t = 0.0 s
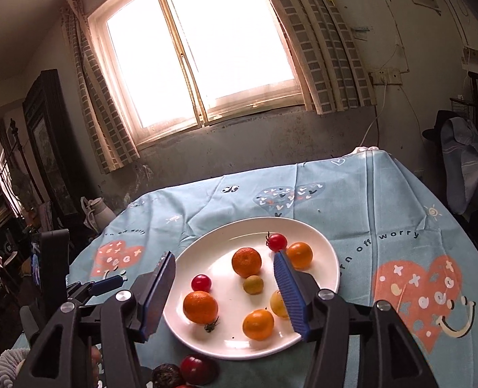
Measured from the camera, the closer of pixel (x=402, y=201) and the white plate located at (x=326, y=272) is the white plate located at (x=326, y=272).
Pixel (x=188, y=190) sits 686 mm from the camera.
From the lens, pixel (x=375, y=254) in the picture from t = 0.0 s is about 246 mm away.
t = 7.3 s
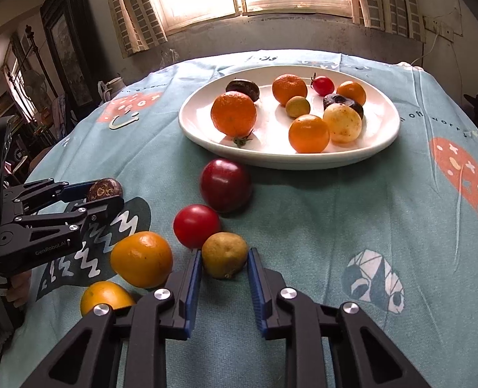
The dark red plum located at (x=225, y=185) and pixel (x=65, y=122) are 2076 mm apart.
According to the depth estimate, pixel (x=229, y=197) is 141 mm from the camera.
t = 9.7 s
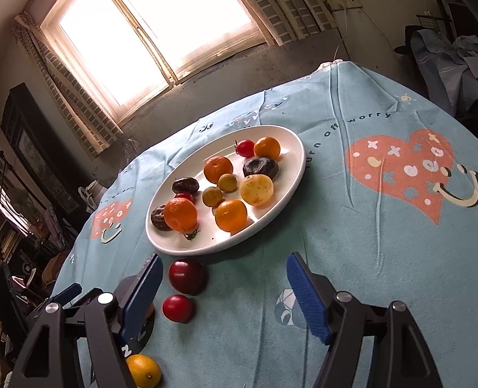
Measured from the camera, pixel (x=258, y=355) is 129 mm away.
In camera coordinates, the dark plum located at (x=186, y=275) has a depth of 197 mm.
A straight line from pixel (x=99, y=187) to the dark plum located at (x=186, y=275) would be 1100 mm long.
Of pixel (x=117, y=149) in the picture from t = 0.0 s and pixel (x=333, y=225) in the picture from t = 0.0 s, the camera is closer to pixel (x=333, y=225) in the picture from t = 0.0 s.
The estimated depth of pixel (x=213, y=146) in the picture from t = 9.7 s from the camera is 392 mm.
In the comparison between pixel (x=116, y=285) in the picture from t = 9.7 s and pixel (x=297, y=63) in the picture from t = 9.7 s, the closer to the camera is pixel (x=116, y=285) in the picture from t = 9.7 s.
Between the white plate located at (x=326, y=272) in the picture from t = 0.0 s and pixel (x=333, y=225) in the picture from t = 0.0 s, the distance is 106 mm.
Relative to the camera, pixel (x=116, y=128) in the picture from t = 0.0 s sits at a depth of 1059 mm.
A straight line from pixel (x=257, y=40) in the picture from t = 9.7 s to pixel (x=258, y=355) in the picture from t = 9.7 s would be 1123 mm long.
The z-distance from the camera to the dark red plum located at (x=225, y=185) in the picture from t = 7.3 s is 140 mm.
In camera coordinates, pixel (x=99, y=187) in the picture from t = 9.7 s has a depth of 997 mm.
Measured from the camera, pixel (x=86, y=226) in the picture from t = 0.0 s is 1362 mm away.
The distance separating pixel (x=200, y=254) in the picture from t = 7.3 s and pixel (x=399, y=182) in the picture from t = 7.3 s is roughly 165 mm.
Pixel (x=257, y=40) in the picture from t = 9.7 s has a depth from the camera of 818 mm.
